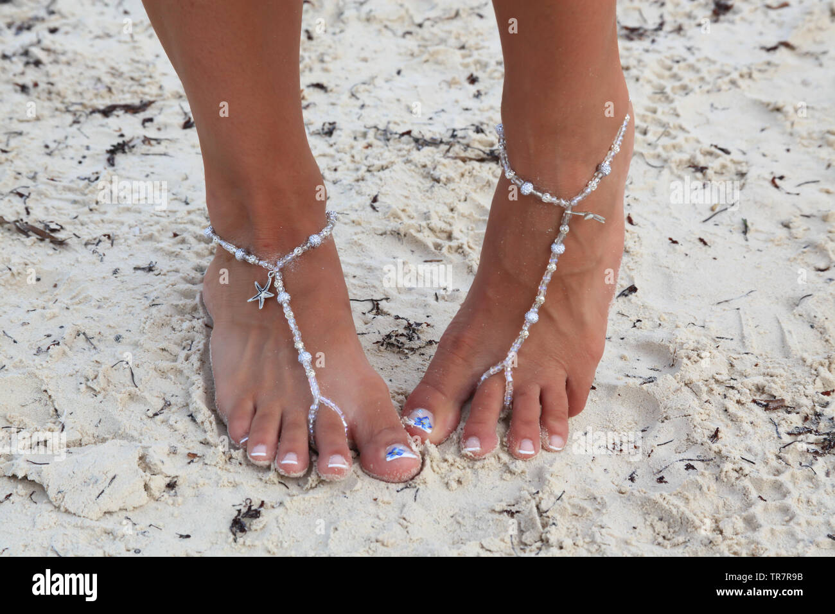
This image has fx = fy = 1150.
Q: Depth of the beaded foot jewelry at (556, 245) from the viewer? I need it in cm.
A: 60.4 cm
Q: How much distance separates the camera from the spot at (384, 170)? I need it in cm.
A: 79.4 cm
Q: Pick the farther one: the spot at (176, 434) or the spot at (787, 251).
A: the spot at (787, 251)
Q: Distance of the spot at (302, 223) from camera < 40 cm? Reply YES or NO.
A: NO
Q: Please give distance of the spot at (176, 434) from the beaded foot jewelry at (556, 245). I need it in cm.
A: 21.9 cm
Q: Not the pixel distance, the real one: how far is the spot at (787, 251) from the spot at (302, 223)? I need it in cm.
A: 31.6 cm
